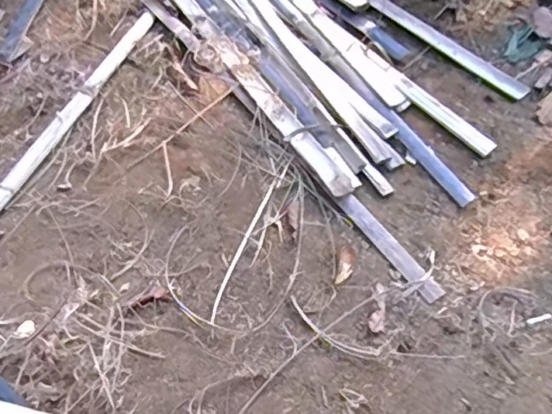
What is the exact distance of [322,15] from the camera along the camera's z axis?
1.219 meters

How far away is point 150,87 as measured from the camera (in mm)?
1109

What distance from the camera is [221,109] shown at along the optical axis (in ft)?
3.546

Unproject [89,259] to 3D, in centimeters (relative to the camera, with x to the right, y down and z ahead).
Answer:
(-28.8, 8.0, 84.9)

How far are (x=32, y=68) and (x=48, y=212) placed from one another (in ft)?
1.228

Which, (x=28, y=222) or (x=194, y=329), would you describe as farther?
(x=28, y=222)

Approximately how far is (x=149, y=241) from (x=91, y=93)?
371 mm

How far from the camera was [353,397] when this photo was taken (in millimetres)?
768

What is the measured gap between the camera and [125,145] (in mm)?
1006

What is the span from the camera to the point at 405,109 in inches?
43.52

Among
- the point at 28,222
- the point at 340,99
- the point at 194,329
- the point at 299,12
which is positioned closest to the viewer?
the point at 194,329

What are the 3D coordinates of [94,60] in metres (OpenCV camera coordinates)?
(-0.365, -0.291, 1.146)

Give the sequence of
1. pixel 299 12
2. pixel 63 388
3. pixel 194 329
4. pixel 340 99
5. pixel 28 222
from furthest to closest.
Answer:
pixel 299 12
pixel 340 99
pixel 28 222
pixel 194 329
pixel 63 388

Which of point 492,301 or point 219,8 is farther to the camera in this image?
point 219,8

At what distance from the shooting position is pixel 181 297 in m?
0.829

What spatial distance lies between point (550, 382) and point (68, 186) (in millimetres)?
782

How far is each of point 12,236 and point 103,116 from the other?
11.61 inches

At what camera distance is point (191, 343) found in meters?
0.787

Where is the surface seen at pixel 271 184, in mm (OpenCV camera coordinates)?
(-11, -36, 981)

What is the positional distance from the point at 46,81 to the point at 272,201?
517 mm

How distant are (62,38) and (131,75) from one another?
0.181 m

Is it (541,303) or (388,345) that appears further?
(541,303)

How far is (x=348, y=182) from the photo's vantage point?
0.971m
